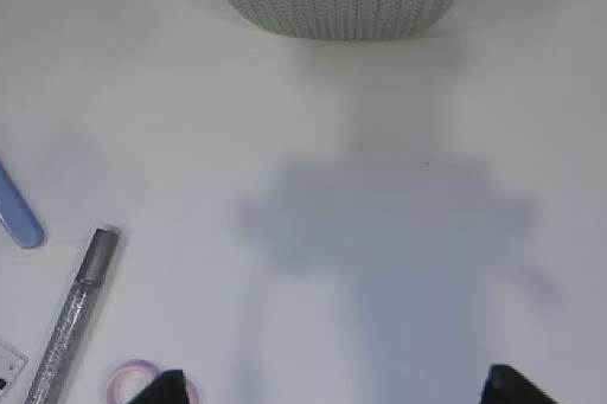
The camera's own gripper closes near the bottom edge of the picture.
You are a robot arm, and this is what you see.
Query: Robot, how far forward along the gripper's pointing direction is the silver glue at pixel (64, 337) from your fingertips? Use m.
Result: 0.19 metres
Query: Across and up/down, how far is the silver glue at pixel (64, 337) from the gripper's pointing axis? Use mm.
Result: 146 millimetres to the left, 101 millimetres down
